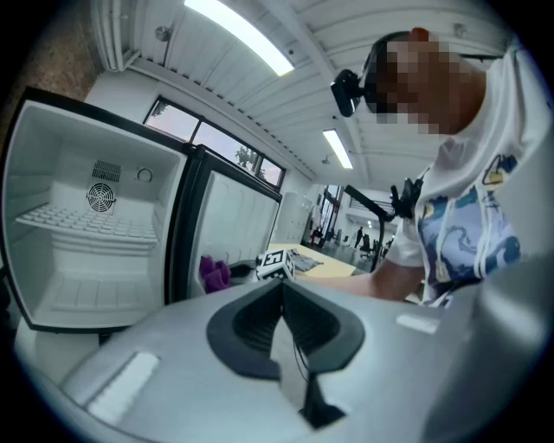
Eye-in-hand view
[request] Is pixel column 176, row 253 nearer to the camera than pixel column 357, row 252, or the other way round?
[reply] pixel column 176, row 253
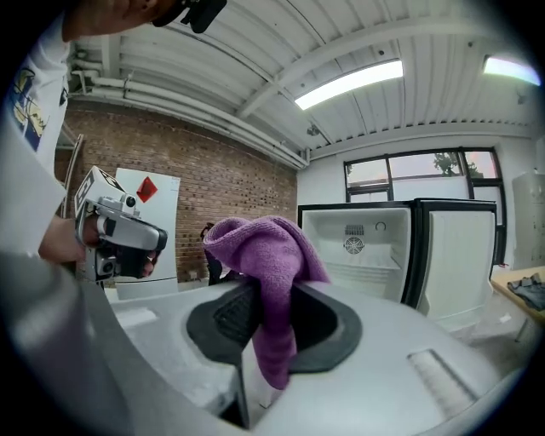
[request] Is pixel column 392, row 228 nearer to the camera than pixel column 251, row 314, or the other way round?
[reply] pixel column 251, row 314
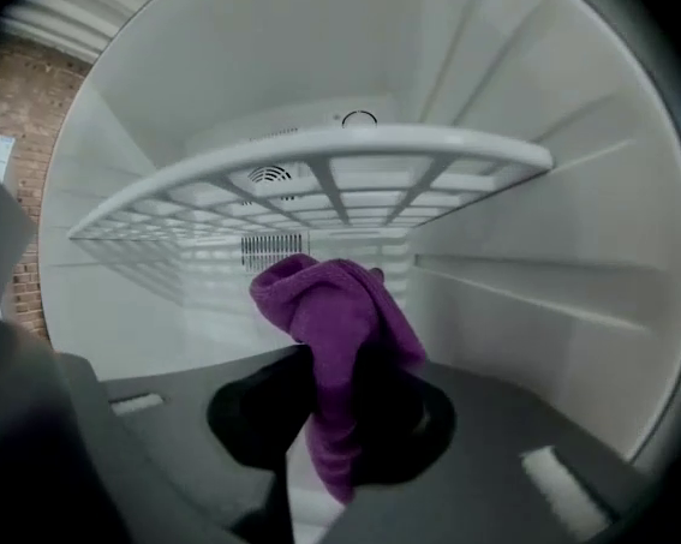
[request] Is pixel column 334, row 96 nearer to the camera than pixel column 411, row 371, or the other way round?
[reply] pixel column 411, row 371
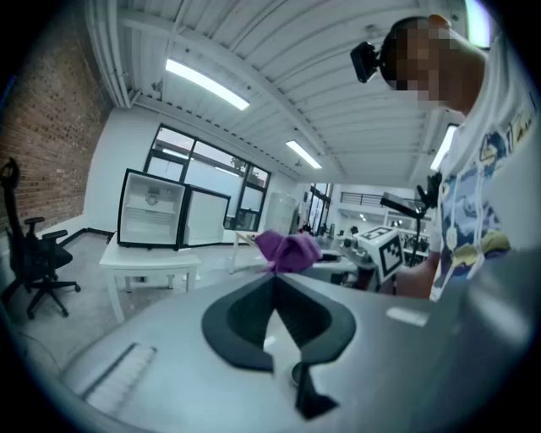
[request] Is pixel column 309, row 133 nearer to the camera than pixel column 270, row 217, or the other way round?
[reply] pixel column 309, row 133
